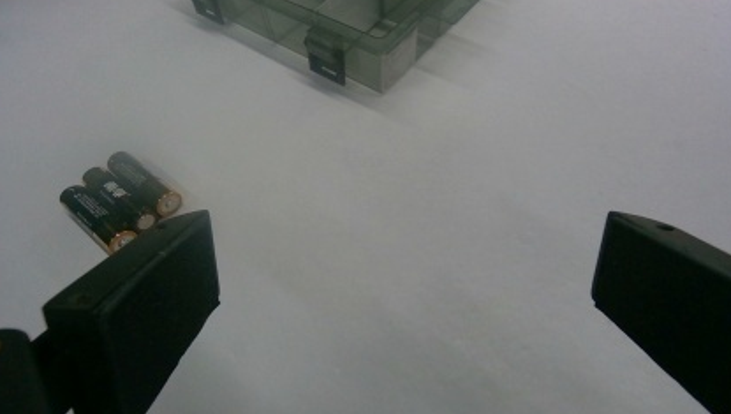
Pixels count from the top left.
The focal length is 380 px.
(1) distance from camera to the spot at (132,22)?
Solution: 29.8 cm.
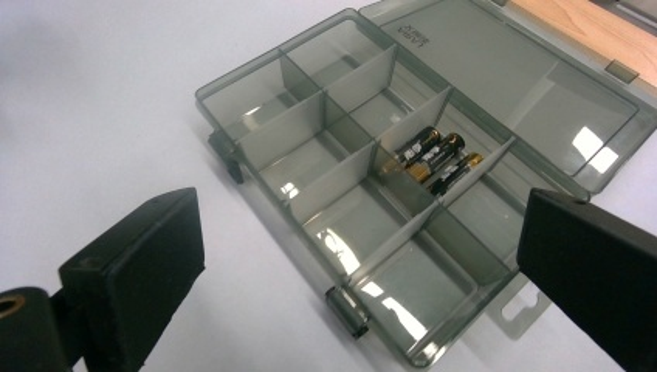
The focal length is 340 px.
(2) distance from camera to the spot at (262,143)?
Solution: 20.6 cm.
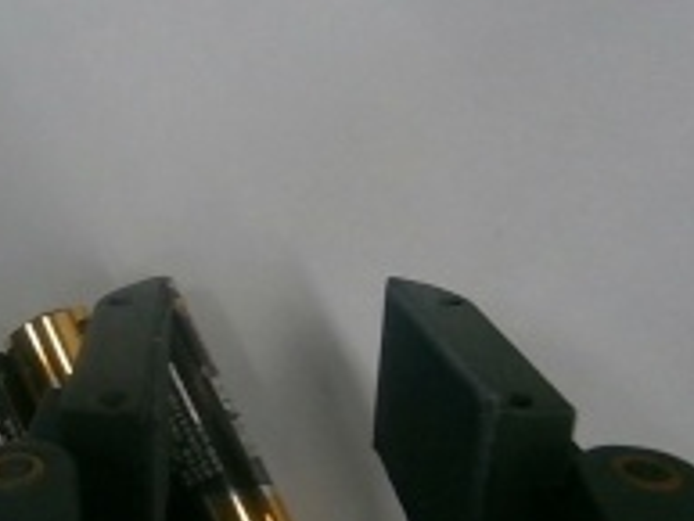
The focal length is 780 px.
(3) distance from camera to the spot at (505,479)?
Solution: 7.5 cm.
